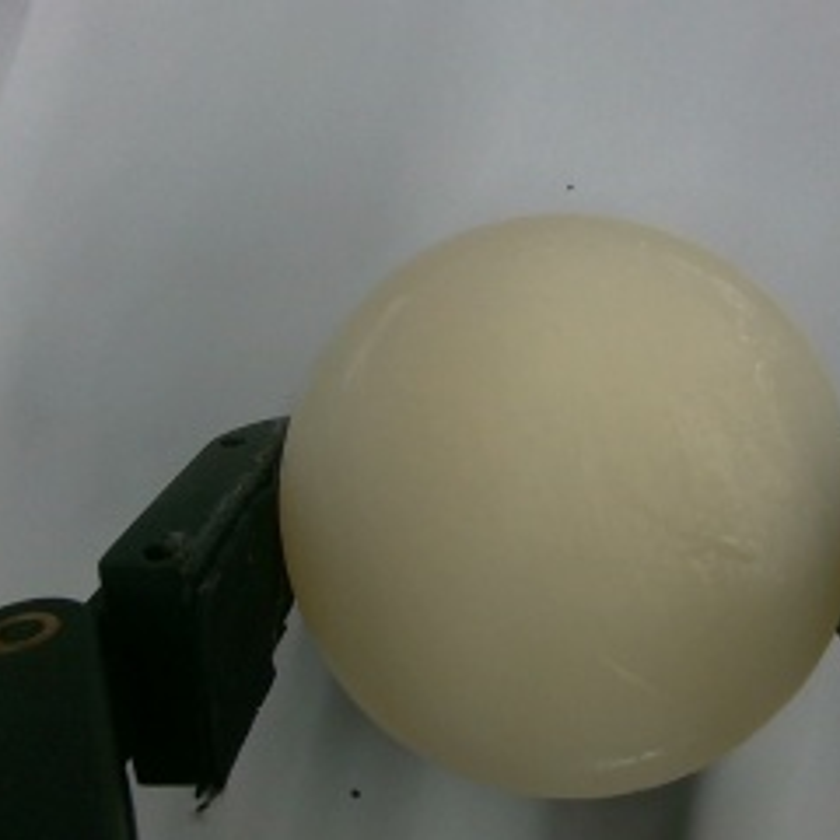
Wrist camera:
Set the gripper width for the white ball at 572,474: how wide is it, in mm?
Approximately 58 millimeters.

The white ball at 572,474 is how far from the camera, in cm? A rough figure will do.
Approximately 7 centimeters.

